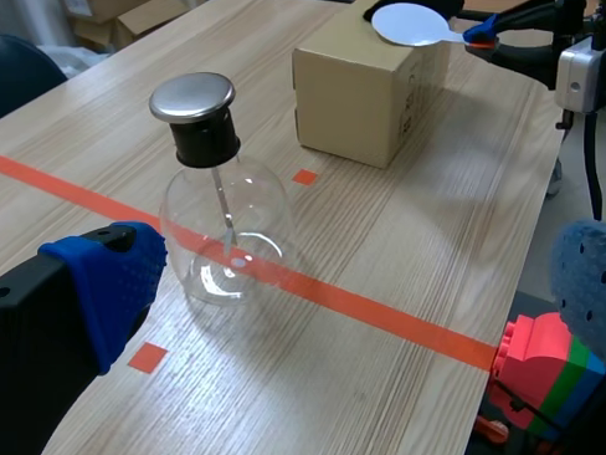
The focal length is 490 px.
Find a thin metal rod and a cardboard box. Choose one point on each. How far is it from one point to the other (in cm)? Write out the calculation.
Thin metal rod: pixel (214, 172), depth ≈ 30.0 cm
Cardboard box: pixel (366, 88), depth ≈ 41.9 cm
Offset across the image ≈ 13.5 cm
Depth offset = 41.9 - 30.0 = 11.9 cm
Distance = sqrt(offset across the image^2 + depth offset^2) = sqrt(13.5^2 + 11.9^2) = 18.0 cm
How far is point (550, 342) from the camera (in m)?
0.279
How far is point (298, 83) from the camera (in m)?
0.452
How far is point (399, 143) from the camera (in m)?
0.480
